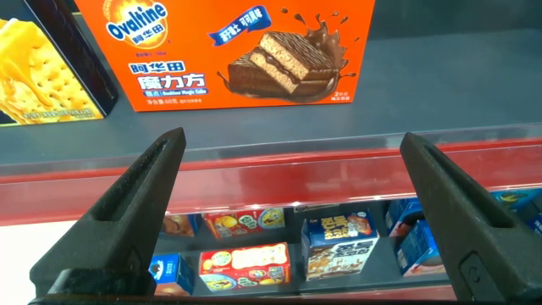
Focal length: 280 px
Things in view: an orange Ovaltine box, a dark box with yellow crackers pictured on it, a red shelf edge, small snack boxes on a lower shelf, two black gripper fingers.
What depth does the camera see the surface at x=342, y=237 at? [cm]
38.2cm.
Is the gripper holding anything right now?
No, its two fingers are open with nothing held between them.
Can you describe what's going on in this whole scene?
A black two-fingered gripper is in front of dark shelves with a red front edge. The upper shelf holds a large orange box picturing a chocolate-coated layered cake and a dark box picturing yellow crackers. Below, several small, colourful snack boxes in red and blue are spread out on another shelf.
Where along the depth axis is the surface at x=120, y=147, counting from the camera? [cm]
19.2cm.
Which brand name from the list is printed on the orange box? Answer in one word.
Ovaltine
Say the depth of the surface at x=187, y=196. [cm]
18.7cm.
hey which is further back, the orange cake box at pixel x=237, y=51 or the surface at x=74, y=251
The orange cake box at pixel x=237, y=51.
